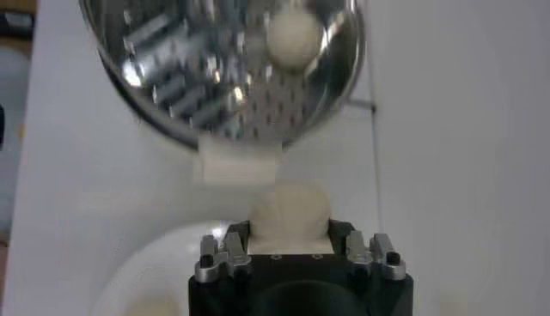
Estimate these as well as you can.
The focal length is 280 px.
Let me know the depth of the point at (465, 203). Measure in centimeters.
41.6 cm
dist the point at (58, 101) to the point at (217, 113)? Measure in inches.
10.3 in
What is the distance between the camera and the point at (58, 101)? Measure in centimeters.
40.9 cm
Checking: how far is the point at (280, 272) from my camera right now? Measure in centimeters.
14.9 cm
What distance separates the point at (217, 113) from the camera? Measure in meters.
0.335 m
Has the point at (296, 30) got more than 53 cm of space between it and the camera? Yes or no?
no
